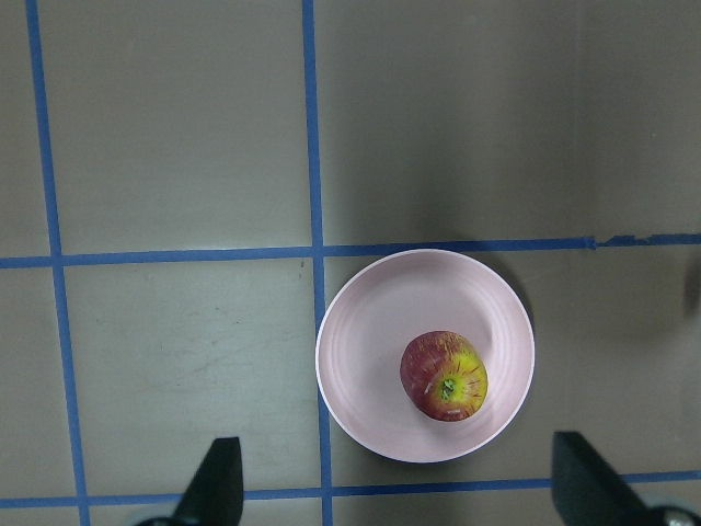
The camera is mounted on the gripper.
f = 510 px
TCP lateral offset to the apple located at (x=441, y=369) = right 2 inches
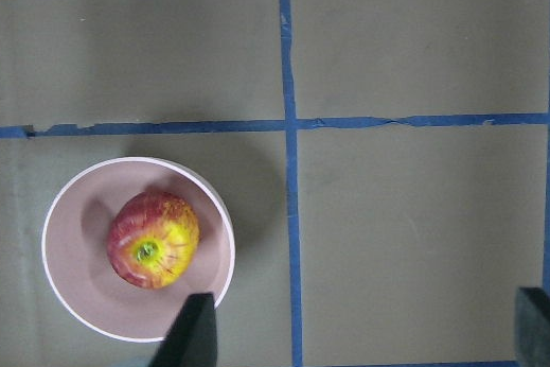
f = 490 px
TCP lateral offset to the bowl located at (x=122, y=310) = left 7 inches
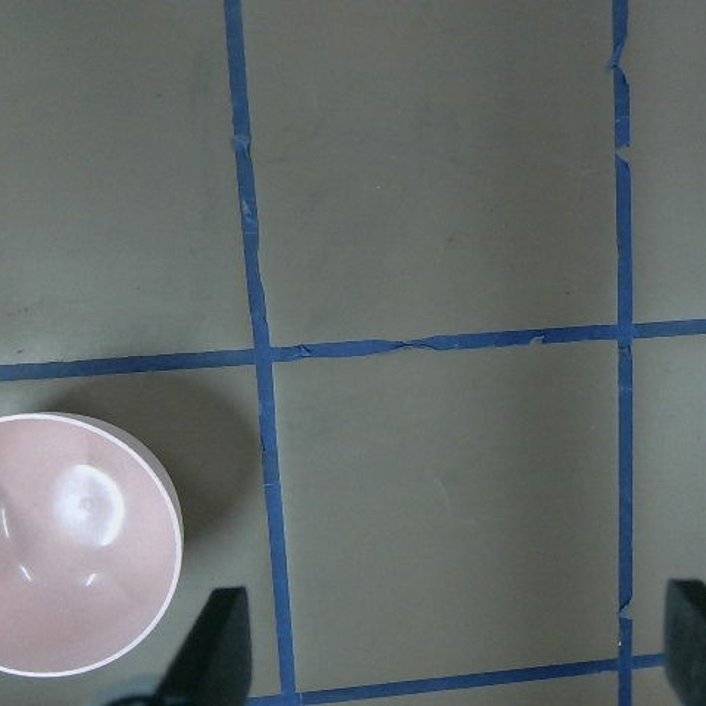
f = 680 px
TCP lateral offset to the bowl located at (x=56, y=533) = left 9 inches
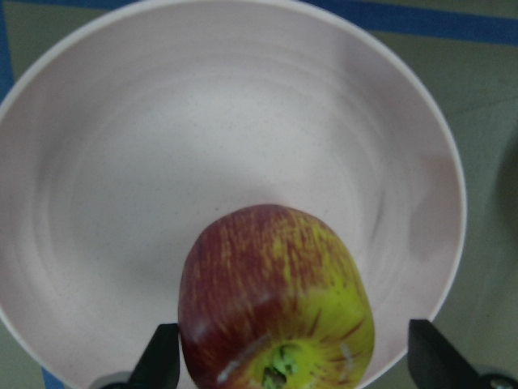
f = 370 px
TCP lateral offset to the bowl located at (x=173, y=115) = left 2 inches
